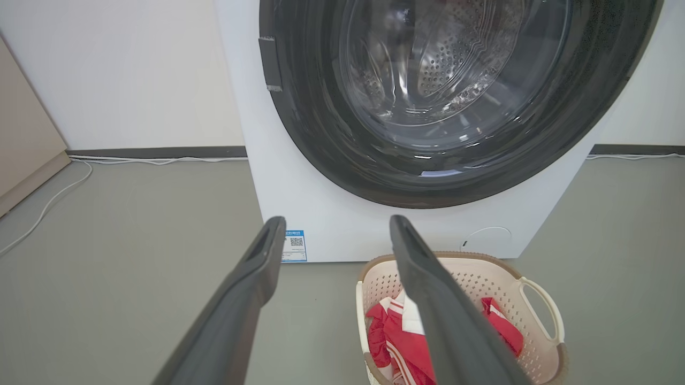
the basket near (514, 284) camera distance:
47.2 centimetres
